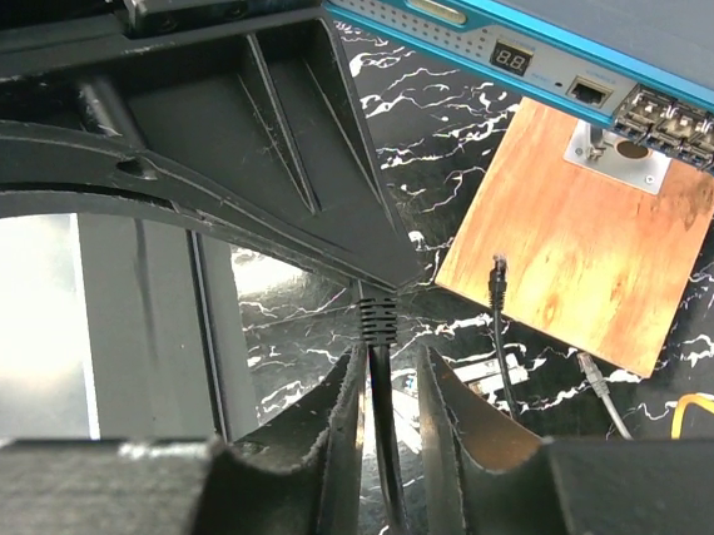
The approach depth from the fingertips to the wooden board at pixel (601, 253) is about 258 mm.
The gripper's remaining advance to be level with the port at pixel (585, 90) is 116 mm.
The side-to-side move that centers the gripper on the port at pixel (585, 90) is 82 mm right.
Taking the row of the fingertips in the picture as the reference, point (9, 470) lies below it.
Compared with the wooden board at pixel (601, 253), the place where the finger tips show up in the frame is lower.
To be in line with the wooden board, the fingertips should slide 204 mm right.
